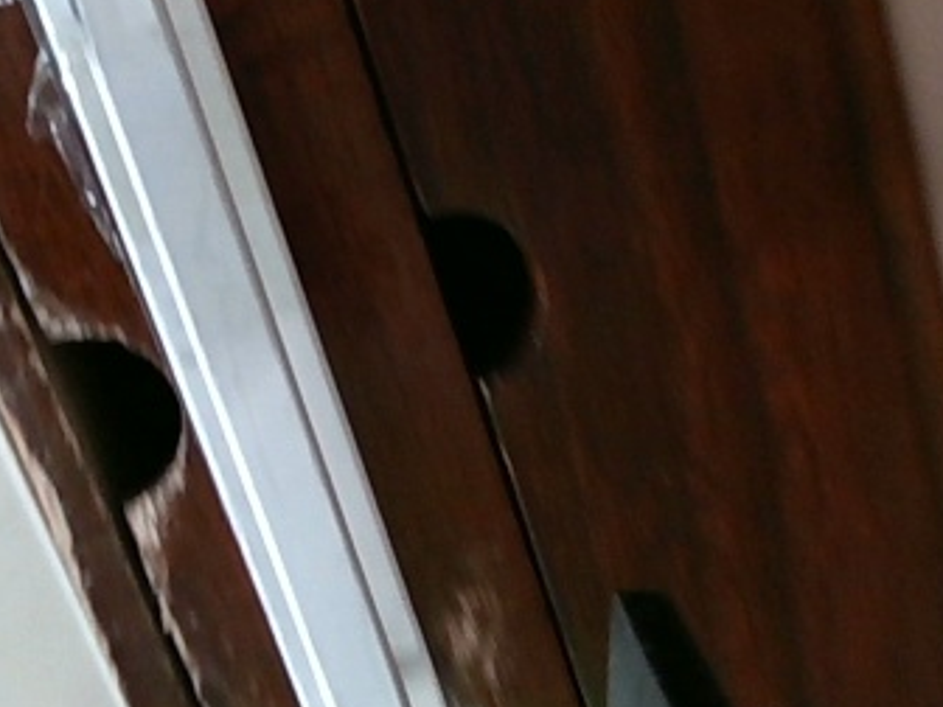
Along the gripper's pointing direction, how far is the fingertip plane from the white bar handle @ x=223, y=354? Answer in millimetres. 58 millimetres
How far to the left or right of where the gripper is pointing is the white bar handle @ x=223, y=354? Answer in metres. 0.015 metres to the left
